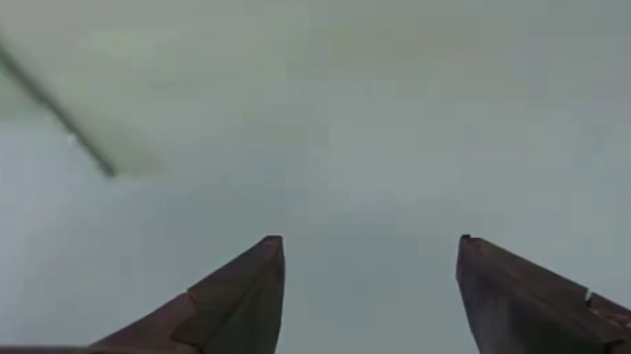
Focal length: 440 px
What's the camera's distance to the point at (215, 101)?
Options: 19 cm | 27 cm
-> 19 cm
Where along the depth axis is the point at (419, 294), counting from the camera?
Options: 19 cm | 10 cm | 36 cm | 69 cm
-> 19 cm
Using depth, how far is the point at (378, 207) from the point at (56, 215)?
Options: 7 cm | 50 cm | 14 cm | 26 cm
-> 14 cm
